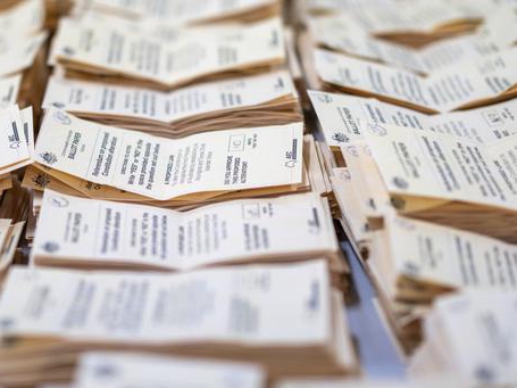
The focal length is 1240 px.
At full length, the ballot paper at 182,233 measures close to 0.202 m.
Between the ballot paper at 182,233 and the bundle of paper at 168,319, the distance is 0.110 m.
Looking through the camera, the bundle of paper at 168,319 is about 0.756 m away.
